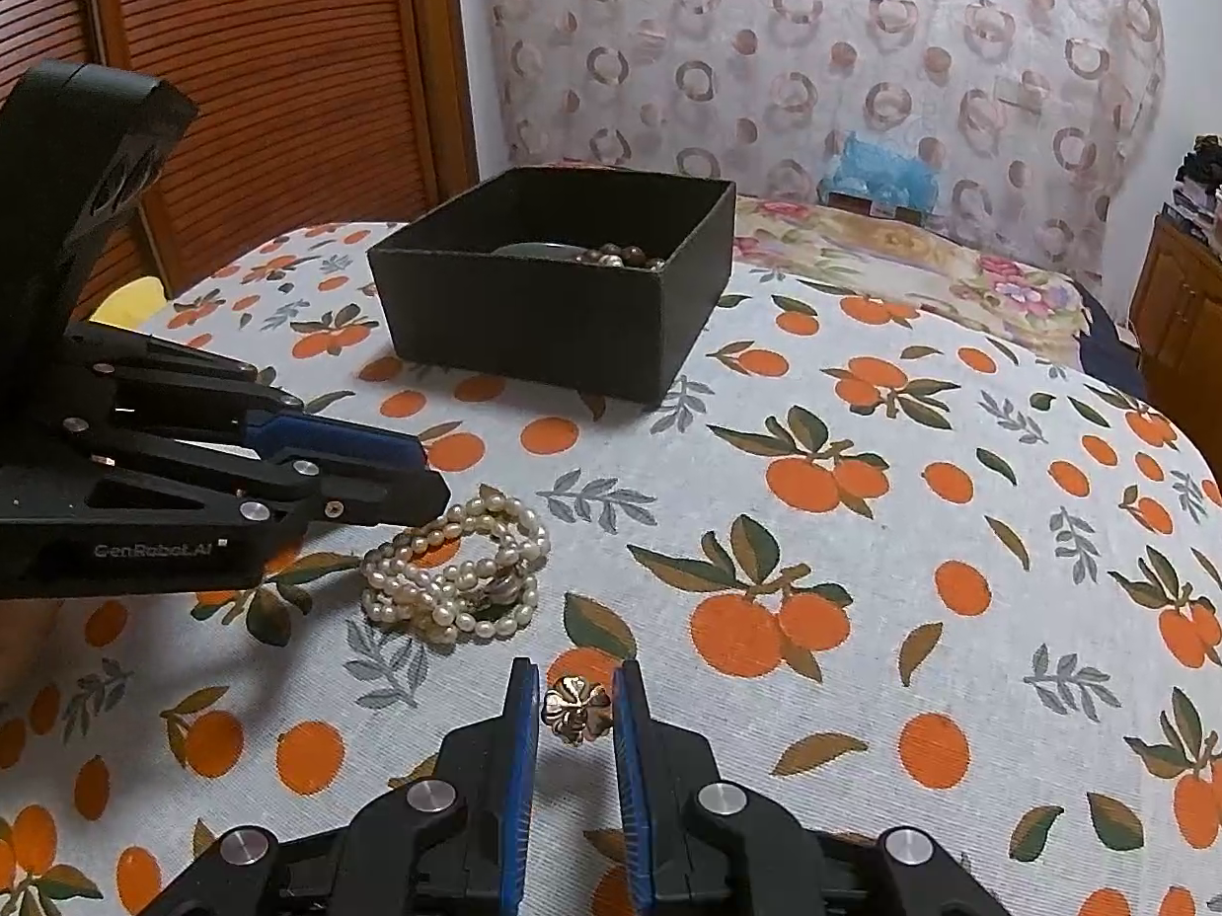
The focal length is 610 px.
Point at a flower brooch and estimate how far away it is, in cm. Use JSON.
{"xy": [575, 711], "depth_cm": 12.4}
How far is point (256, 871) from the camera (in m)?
0.06
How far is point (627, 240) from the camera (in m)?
0.30
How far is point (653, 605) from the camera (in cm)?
16.8
